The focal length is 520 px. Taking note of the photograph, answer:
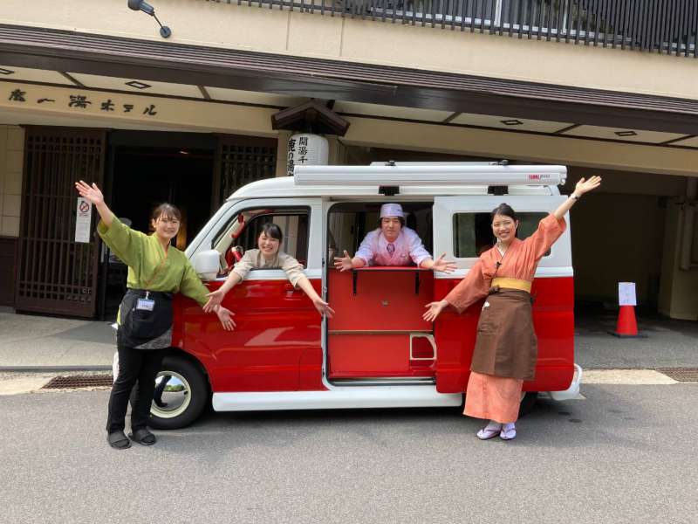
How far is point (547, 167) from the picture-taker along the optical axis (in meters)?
4.16

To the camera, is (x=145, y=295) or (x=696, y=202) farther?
(x=696, y=202)

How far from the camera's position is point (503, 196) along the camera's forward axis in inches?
168

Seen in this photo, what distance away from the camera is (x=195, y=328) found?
4145mm

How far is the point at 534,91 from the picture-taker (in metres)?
7.41

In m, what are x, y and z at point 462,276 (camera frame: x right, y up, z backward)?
(0.94, -0.12, -4.29)

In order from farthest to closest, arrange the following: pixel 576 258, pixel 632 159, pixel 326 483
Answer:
pixel 576 258 → pixel 632 159 → pixel 326 483

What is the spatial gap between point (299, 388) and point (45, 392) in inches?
111

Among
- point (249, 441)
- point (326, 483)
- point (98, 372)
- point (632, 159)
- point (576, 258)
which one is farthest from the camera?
point (576, 258)

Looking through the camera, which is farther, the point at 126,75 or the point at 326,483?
the point at 126,75

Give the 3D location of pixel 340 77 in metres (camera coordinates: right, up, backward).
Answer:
(-0.11, 2.42, -6.82)

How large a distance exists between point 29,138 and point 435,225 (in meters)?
7.81

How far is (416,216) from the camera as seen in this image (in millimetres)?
4852

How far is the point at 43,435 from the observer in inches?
161

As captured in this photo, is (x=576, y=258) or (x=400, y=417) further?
(x=576, y=258)

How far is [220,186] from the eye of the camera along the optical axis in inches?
321

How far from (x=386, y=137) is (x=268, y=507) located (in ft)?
20.6

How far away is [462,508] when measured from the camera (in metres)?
3.09

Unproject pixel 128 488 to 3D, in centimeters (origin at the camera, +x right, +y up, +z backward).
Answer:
(-138, -142, -326)

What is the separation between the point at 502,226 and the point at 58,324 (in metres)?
7.30

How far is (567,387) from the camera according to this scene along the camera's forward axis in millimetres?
4367

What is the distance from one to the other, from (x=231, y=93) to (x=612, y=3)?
6.40m

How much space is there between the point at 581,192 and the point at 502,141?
15.8ft
